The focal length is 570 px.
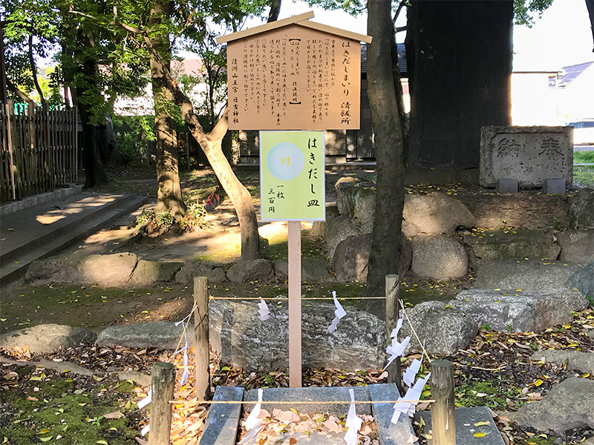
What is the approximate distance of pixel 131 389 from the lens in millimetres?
4500

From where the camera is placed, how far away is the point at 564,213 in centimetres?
908

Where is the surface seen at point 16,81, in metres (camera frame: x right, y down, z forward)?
(-9.59, -4.82, 19.44)

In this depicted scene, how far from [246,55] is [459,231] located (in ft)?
18.5

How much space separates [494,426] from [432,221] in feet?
17.4

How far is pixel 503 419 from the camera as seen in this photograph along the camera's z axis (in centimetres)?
407

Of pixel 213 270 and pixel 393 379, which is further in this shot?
pixel 213 270

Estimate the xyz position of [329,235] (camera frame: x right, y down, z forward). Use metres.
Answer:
(0.58, 0.23, 10.15)

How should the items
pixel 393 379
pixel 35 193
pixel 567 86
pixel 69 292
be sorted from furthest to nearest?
pixel 567 86, pixel 35 193, pixel 69 292, pixel 393 379

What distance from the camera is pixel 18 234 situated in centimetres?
1021

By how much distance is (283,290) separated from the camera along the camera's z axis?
804 cm

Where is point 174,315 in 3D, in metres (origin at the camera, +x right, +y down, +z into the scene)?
(-1.50, 1.15, 7.00)

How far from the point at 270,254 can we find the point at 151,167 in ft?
49.2

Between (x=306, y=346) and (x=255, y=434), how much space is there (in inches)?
63.6

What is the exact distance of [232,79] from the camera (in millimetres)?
4547

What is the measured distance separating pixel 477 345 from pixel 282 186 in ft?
8.50

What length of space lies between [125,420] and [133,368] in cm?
107

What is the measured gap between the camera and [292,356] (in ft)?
14.4

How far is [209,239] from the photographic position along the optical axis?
11.2 meters

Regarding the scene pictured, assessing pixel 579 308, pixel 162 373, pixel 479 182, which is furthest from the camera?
pixel 479 182

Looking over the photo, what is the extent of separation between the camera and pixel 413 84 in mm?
11695

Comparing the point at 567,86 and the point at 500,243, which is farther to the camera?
the point at 567,86

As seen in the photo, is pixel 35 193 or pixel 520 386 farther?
pixel 35 193
